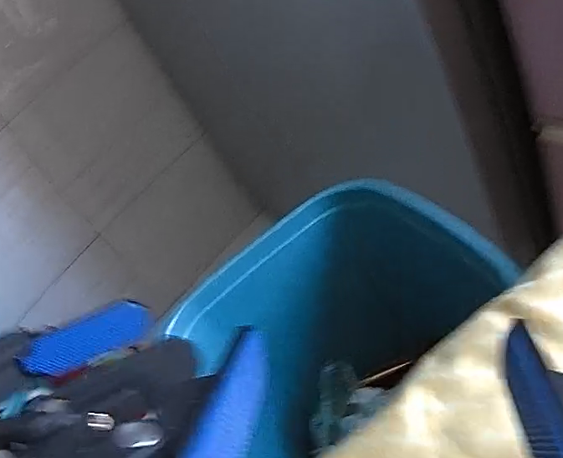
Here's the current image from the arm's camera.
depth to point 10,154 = 118.2 centimeters
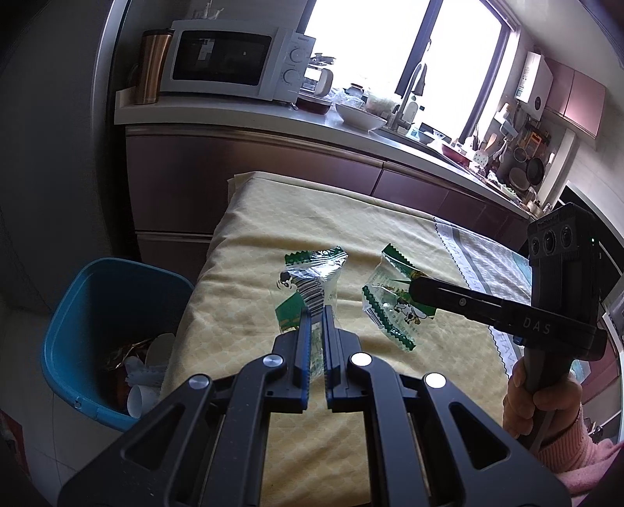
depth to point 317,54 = 75.8 centimeters
